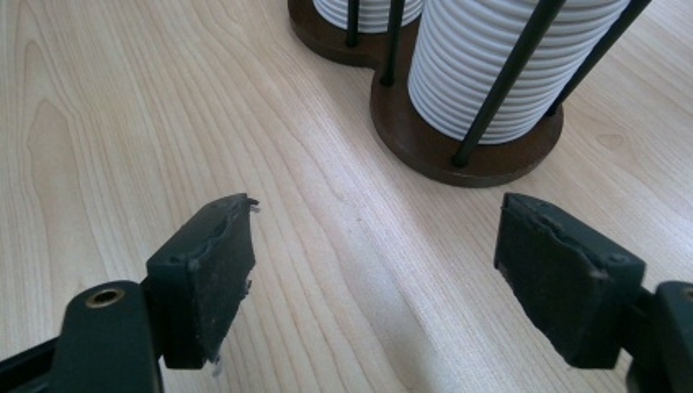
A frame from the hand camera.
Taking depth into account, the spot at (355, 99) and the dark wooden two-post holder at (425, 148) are 5.7 centimeters apart.
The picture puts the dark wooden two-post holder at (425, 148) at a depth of 18.3 centimeters.
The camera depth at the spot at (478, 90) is 15.5 centimeters.
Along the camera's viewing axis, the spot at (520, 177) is 18.9 centimeters out.
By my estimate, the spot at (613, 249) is 6.8 centimeters from the camera.
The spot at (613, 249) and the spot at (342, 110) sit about 16.3 centimeters from each other.
